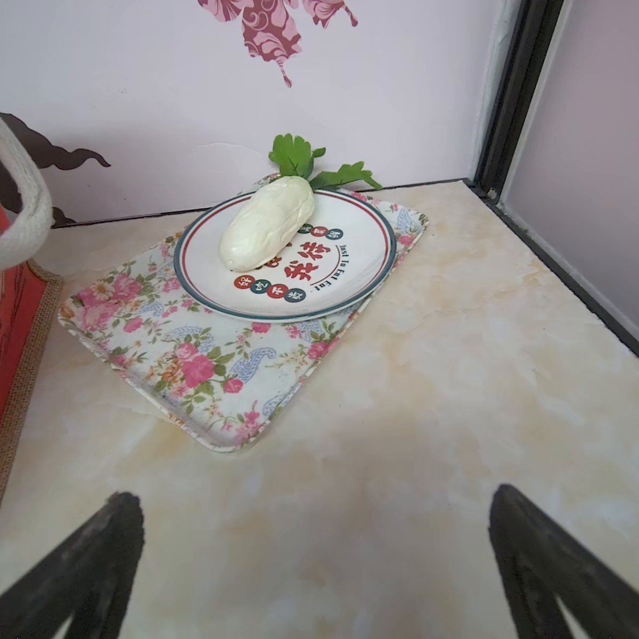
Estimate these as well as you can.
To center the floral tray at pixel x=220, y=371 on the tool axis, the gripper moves 7.1 cm left and 6.7 cm down.
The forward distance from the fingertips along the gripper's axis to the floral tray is 15.1 cm.
